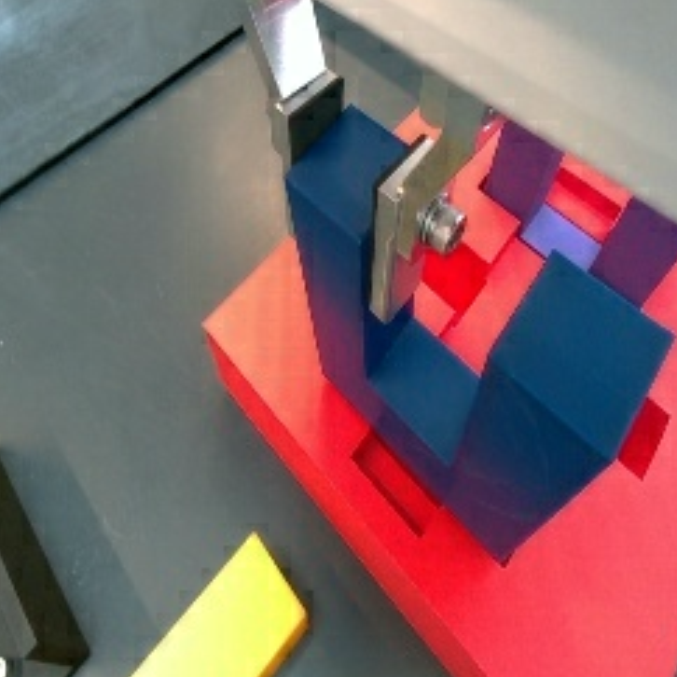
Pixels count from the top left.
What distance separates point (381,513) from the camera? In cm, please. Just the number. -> 19.2
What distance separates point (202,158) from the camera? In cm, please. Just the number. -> 36.1
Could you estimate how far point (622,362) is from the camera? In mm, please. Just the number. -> 104
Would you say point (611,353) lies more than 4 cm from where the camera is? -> yes
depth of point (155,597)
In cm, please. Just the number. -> 22.6
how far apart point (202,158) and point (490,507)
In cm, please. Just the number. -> 30.8
